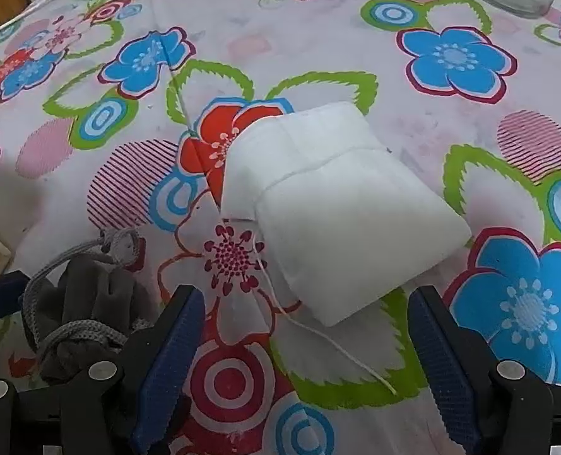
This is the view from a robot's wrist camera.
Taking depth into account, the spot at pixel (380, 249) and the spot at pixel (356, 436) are 0.070 m apart.
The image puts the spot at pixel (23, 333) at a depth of 0.159 m.
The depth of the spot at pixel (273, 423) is 0.131 m.
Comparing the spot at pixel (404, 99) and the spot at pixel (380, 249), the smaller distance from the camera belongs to the spot at pixel (380, 249).
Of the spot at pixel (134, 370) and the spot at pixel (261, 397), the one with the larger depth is the spot at pixel (261, 397).
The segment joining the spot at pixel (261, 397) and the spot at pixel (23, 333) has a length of 0.123 m.
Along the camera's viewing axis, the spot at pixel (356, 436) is 0.125 m out.
